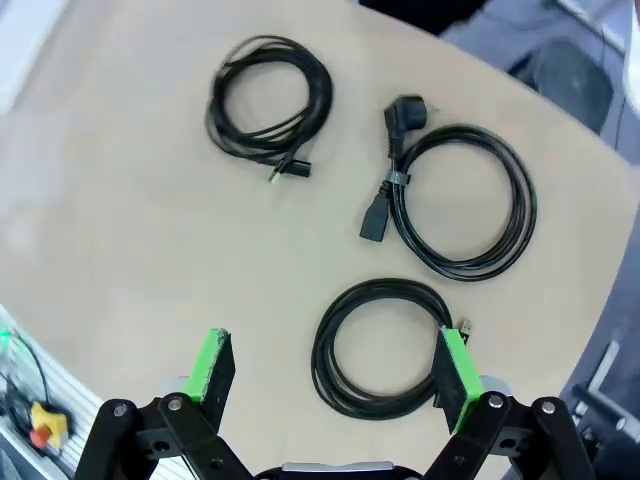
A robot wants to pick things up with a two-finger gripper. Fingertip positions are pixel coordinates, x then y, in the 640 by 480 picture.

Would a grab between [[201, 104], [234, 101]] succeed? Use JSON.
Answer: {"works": true}

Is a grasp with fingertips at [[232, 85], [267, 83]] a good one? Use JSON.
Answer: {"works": false, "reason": "misses"}

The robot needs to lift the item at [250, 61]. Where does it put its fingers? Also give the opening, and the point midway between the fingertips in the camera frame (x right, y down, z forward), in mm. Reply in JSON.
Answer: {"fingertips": [[243, 176], [269, 111]], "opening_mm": 77, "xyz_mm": [-69, -110, 369]}

